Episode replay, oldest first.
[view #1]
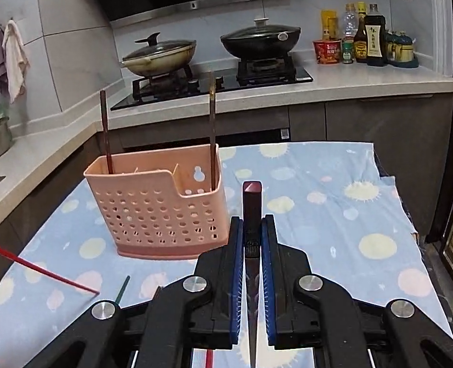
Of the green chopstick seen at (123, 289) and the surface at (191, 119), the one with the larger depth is the surface at (191, 119).
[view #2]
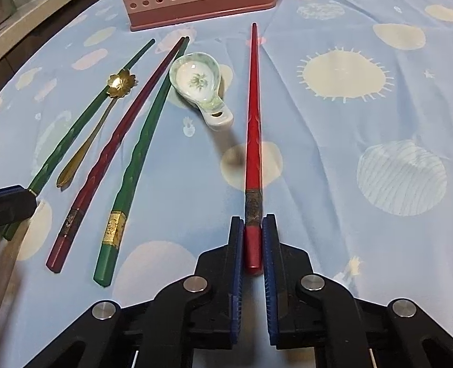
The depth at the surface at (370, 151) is 0.143 meters.
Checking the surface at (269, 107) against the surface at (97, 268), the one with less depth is the surface at (97, 268).
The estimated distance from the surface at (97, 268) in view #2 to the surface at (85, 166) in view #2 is 0.081 meters.
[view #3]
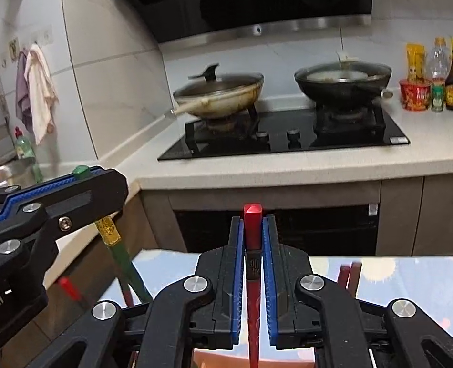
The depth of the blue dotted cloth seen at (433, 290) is 0.361 meters.
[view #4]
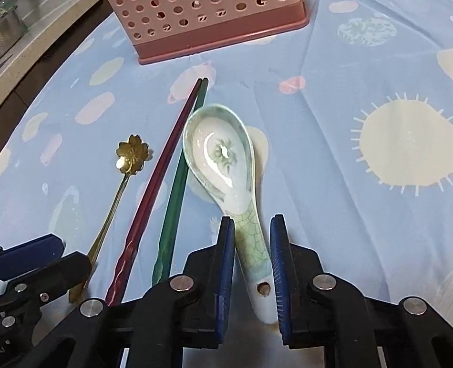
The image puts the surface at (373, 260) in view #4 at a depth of 0.113 meters.
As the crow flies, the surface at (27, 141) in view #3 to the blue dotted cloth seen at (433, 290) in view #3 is 1.240 meters.
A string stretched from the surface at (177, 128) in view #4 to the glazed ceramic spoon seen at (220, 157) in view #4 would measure 0.058 meters.
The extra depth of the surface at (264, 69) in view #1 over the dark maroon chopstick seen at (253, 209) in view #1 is 0.988 meters.
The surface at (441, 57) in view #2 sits 0.181 meters from the camera.
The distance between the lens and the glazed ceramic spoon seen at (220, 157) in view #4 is 0.164 meters.
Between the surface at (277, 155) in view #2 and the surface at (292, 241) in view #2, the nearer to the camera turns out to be the surface at (292, 241) in view #2.
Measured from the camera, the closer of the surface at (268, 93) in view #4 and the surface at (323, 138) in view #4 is the surface at (323, 138) in view #4.
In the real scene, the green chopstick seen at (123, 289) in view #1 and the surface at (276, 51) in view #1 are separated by 0.966 meters, point to point.
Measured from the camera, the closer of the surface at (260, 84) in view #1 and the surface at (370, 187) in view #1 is the surface at (370, 187) in view #1.
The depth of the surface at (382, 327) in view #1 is 0.067 meters.
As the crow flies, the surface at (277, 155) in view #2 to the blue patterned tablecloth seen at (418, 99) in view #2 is 0.104 meters.
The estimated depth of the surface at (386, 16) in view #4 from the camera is 0.204 meters.
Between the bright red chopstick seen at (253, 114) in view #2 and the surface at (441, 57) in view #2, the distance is 0.171 meters.
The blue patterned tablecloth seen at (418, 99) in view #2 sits 0.158 meters from the camera.
